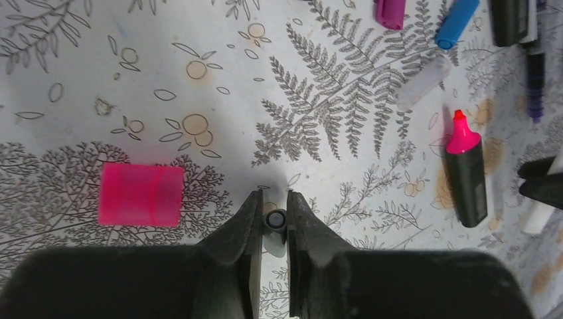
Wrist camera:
Operator: How far left or right of the fingertips is the blue cap near 458,19 (cm)?
Robot: 11.0 cm to the right
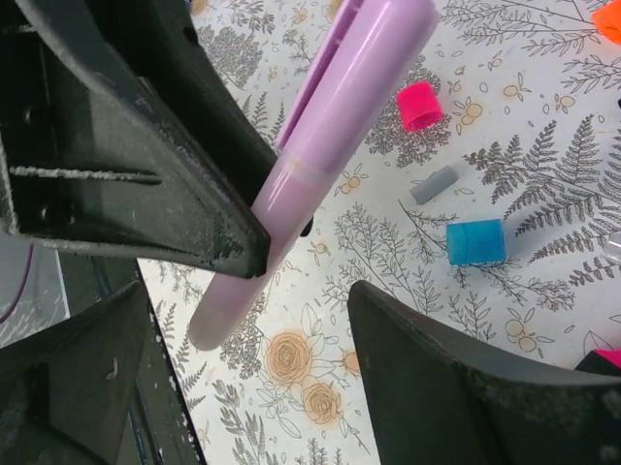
Operator: How far left or right of the fingertips is the stubby blue plastic cap (cm)?
Robot: 13.7 cm to the right
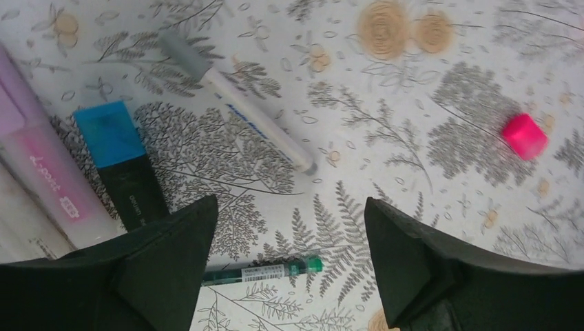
Operator: How far left or right of the fingertips is the thin white pen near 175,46 (cm)?
Robot: 6.6 cm to the left
